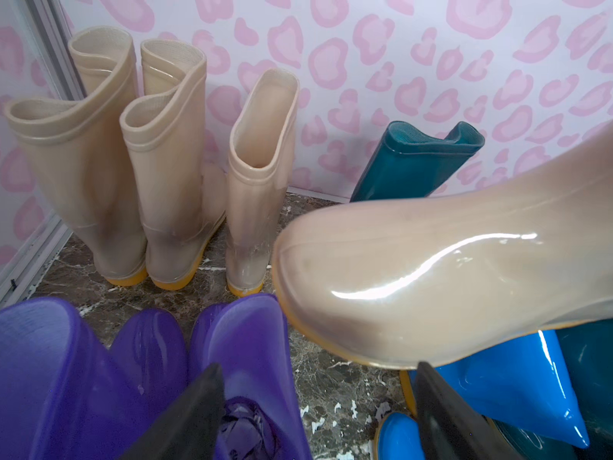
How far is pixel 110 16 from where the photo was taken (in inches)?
15.21

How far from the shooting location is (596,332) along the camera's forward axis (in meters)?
0.212

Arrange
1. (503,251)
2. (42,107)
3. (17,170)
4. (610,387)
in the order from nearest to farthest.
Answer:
(503,251), (42,107), (610,387), (17,170)

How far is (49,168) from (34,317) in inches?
5.47

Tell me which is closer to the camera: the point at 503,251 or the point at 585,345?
the point at 503,251

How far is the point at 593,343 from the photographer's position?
0.701ft

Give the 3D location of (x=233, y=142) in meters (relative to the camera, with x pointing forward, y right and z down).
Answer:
(0.202, -0.056, -0.063)

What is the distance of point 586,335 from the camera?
0.219 meters

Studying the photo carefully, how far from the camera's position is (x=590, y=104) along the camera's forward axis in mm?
465

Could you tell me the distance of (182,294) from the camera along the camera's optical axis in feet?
1.304

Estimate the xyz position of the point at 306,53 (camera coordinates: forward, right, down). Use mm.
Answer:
(417, 1, -269)

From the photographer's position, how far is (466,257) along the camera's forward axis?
11.0 cm

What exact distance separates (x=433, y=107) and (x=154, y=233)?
50.1cm

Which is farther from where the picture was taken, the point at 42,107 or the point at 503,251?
the point at 42,107

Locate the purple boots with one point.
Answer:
[57, 378]

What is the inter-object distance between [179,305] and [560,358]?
0.447 m

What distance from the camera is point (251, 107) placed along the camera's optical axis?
0.241 metres

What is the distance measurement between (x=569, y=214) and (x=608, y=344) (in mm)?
199
